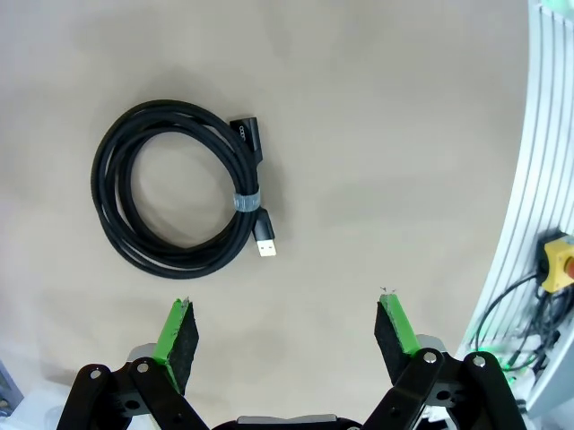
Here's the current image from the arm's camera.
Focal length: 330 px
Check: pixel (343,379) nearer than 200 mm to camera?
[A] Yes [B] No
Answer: [B]
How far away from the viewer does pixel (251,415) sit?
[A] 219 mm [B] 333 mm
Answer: [B]
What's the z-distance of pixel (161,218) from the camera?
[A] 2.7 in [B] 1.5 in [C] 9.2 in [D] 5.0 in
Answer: [C]
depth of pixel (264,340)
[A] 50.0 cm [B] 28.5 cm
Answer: [B]
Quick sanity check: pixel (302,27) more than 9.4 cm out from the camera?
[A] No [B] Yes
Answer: [B]
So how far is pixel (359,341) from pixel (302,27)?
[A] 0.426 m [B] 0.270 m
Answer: [B]
